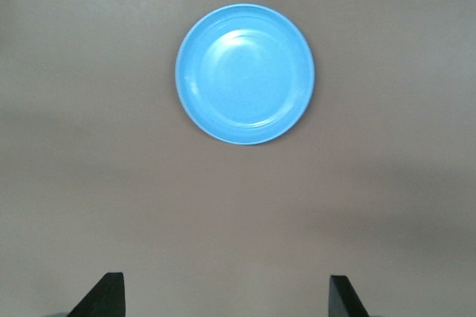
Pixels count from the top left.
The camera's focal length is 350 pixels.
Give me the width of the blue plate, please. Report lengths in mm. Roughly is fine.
201

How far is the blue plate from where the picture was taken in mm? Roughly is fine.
517

